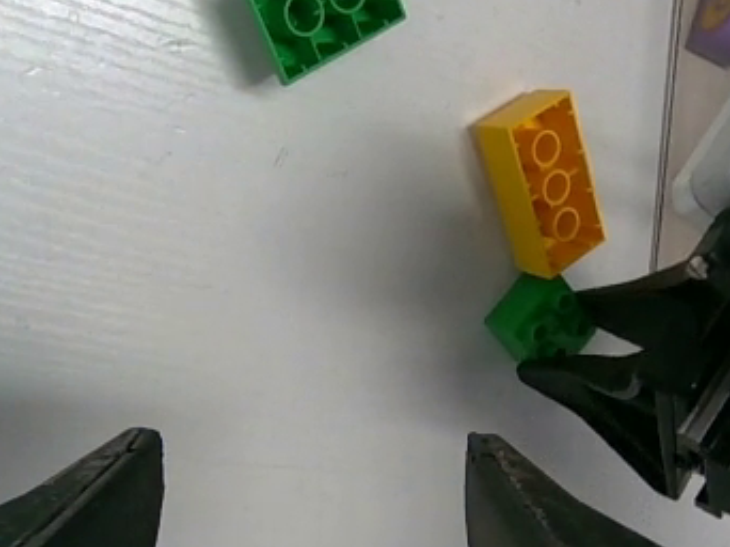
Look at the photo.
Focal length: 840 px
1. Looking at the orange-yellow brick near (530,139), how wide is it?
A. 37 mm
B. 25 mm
A. 37 mm
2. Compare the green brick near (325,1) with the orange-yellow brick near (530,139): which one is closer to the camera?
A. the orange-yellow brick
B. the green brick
B. the green brick
